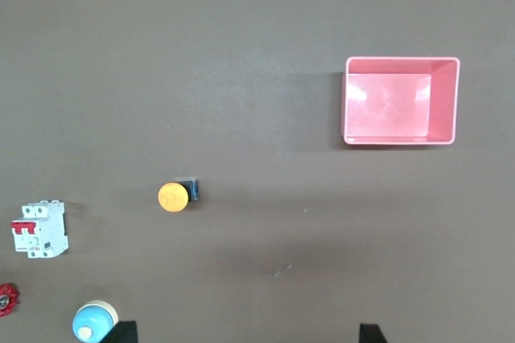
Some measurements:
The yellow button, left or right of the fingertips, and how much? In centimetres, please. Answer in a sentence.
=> Taken left-right from the claw, the yellow button is located 11.9cm left.
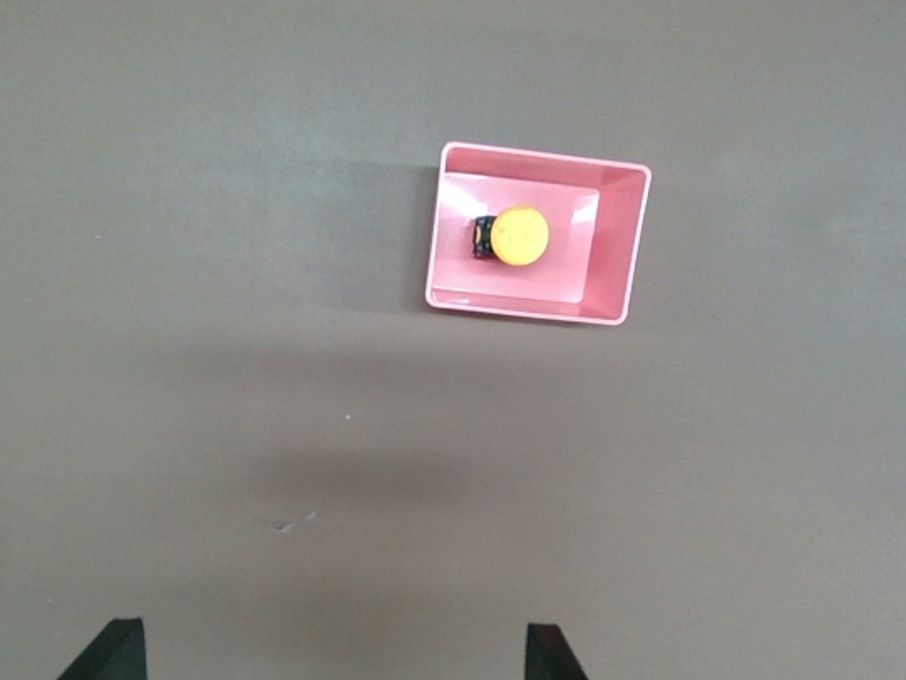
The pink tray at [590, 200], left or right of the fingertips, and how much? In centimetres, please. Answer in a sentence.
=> Taken left-right from the claw, the pink tray is located 17.5cm right.
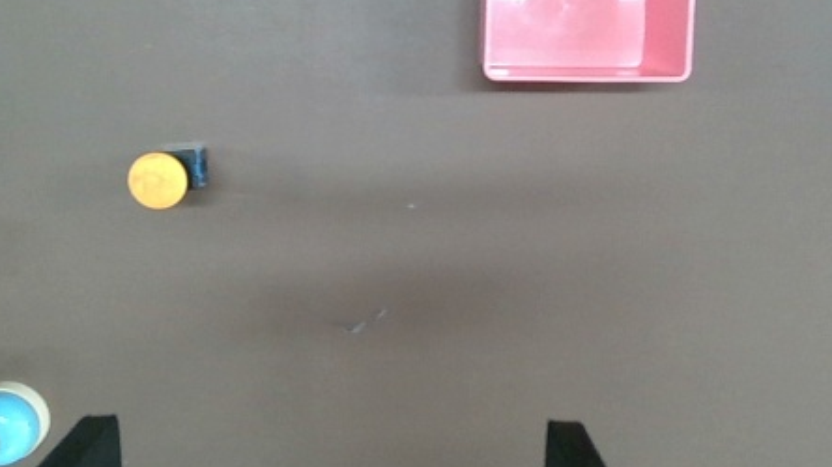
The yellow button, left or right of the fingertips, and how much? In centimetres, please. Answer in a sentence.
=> Taken left-right from the claw, the yellow button is located 14.2cm left.
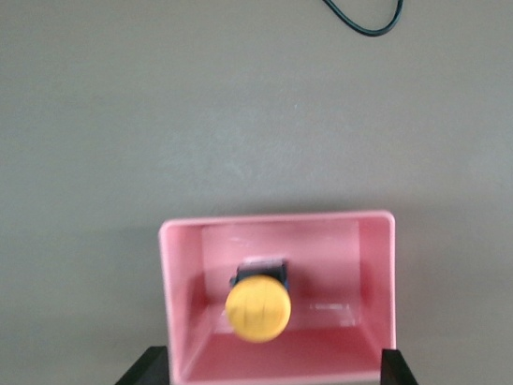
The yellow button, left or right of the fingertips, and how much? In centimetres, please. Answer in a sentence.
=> Taken left-right from the claw, the yellow button is located 1.4cm left.
